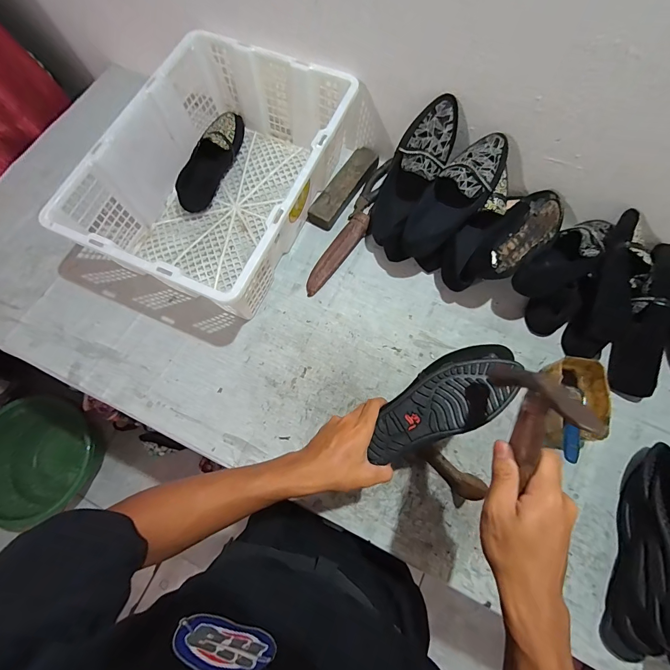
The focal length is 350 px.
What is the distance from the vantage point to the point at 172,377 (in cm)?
62.0

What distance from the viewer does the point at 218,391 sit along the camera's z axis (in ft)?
2.010

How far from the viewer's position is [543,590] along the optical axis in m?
0.277

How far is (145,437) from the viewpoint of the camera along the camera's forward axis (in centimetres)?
122.2

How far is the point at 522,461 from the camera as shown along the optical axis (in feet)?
1.016

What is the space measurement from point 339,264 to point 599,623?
0.679 meters

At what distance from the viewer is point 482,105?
0.567 m

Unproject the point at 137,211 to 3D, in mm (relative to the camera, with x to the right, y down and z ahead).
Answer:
(-383, -238, 687)

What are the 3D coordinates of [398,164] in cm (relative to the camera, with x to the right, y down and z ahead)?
(11.5, -30.7, 63.6)

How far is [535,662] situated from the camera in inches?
10.42

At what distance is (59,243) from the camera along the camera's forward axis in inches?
27.45

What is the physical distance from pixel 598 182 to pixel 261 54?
63.2 centimetres

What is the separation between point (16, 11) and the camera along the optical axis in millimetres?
772

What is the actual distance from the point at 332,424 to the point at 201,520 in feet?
0.568

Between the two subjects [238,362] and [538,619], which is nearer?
[538,619]

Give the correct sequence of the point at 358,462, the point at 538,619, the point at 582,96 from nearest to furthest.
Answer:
the point at 538,619, the point at 358,462, the point at 582,96

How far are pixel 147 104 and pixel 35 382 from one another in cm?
106.4

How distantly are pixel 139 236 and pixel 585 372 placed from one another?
86.0cm

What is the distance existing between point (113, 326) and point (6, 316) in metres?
0.219

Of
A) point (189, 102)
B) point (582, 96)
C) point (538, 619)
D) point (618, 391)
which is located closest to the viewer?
point (538, 619)

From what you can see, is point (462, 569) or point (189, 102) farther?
point (189, 102)

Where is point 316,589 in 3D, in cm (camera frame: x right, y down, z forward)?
(-1.9, 26.8, 37.3)

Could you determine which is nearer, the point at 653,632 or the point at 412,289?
the point at 653,632
